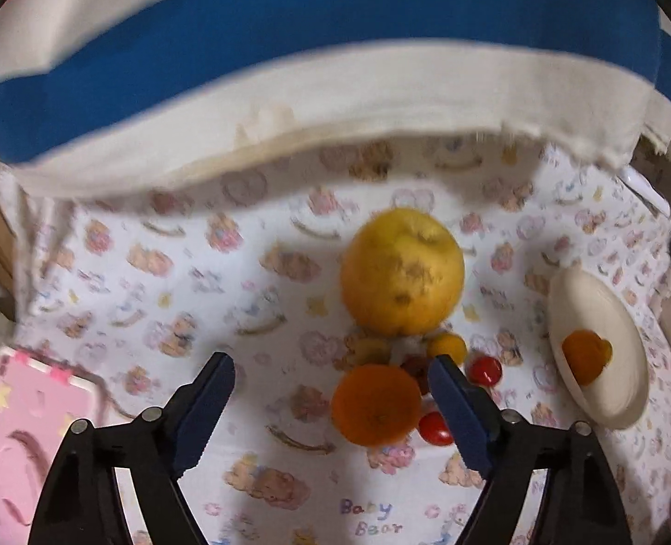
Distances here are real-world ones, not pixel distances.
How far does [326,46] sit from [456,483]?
0.808ft

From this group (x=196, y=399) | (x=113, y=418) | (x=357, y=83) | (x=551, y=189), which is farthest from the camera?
(x=551, y=189)

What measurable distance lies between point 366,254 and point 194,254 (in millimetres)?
152

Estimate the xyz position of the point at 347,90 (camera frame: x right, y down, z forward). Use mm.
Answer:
(5, -79, 104)

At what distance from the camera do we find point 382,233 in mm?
168

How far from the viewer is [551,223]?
224 mm

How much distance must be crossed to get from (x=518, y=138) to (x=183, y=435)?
0.175m

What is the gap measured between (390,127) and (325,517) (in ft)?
0.679

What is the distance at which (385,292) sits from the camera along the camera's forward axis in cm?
16.1

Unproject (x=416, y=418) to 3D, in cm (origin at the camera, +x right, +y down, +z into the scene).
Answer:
(4.4, 7.9, 13.4)

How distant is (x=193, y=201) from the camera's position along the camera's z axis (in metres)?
0.201

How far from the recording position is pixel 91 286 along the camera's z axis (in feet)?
0.677

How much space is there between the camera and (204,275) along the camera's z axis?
0.737 ft

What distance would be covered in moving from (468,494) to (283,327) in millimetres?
178

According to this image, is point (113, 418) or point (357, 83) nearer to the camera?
point (357, 83)

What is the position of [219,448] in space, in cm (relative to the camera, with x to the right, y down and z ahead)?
(-7.0, 10.6, 13.8)

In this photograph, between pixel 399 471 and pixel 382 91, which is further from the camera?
pixel 399 471

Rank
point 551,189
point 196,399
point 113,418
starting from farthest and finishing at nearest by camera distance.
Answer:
point 551,189 → point 113,418 → point 196,399

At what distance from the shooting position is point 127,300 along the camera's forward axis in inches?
8.42

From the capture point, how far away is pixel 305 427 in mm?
154

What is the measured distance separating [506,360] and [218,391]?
8.43 inches

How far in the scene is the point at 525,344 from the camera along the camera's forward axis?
207mm

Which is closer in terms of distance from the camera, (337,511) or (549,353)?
(337,511)
